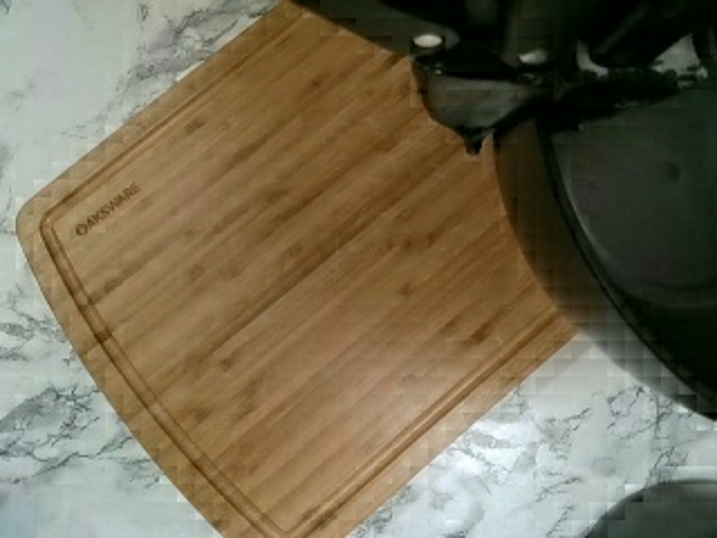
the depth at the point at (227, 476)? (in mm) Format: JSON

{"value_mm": 425}

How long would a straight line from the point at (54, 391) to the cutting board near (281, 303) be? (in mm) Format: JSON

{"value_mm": 159}

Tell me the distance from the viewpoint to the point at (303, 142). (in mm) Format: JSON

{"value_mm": 458}

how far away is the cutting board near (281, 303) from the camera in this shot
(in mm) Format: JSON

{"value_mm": 438}

